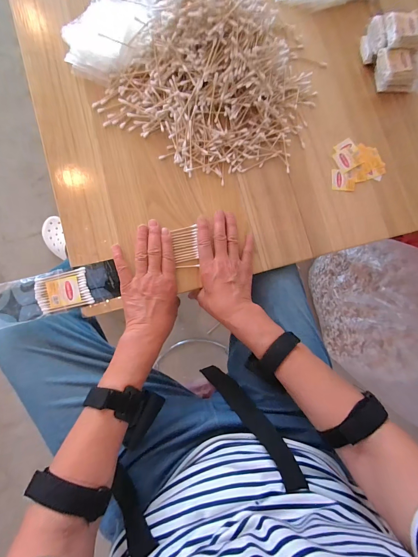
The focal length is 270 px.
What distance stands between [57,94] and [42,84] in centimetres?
2.6

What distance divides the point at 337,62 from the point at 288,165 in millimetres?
238

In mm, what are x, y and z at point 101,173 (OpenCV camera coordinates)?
(-174, -169, 428)

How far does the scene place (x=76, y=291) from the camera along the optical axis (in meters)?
0.40

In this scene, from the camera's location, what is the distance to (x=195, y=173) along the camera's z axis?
17.55 inches

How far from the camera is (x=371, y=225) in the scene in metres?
0.47

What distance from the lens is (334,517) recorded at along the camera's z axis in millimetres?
239

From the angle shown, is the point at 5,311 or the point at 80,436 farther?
the point at 5,311

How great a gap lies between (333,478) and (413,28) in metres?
0.69

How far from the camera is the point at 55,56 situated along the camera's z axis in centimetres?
43.7

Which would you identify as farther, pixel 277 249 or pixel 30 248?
pixel 30 248

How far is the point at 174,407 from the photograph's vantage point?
1.341 feet

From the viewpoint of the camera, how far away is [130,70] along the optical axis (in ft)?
1.43

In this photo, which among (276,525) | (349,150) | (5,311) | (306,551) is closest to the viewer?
(306,551)

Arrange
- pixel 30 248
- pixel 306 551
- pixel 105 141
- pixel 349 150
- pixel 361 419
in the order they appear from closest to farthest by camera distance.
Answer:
1. pixel 306 551
2. pixel 361 419
3. pixel 105 141
4. pixel 349 150
5. pixel 30 248

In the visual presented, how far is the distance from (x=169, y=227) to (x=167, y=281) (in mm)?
97

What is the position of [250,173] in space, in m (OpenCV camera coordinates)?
(0.073, -0.182, 0.460)

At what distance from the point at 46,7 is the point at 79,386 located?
24.46 inches

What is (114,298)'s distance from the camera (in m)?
0.41

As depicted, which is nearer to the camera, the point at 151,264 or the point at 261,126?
the point at 151,264

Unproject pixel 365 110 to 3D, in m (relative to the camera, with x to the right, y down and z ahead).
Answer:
(0.299, -0.322, 0.507)

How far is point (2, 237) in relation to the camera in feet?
2.79

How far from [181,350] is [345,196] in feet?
2.26
